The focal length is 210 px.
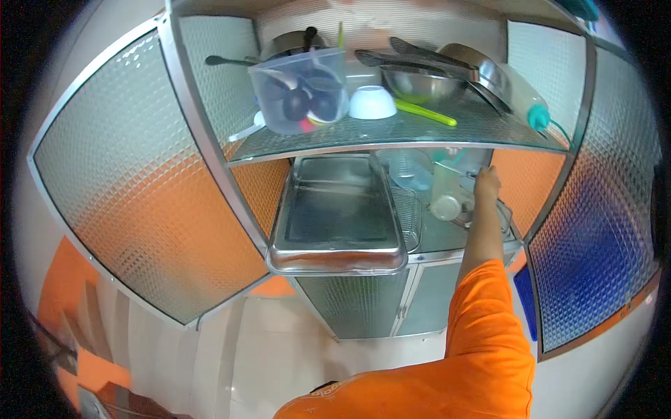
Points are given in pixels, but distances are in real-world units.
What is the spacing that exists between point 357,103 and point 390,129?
91 mm

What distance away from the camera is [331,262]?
1.272 ft

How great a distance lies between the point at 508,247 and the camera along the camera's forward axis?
468 mm

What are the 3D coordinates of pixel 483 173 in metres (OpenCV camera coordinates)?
(0.360, -0.099, 0.449)

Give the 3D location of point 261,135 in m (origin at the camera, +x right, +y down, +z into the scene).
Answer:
(-0.149, -0.146, 0.368)

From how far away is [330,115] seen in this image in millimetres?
325

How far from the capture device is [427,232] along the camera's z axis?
53.4 centimetres

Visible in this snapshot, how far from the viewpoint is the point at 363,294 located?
1.054 m

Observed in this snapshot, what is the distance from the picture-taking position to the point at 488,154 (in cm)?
60.4

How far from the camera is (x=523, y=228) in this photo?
2.002 ft

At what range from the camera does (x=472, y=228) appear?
1.255 feet

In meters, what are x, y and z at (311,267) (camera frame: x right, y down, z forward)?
(-0.054, 0.102, 0.391)

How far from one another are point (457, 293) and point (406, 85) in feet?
1.260

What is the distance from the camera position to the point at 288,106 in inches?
12.24

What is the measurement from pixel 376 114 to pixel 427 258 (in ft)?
1.139
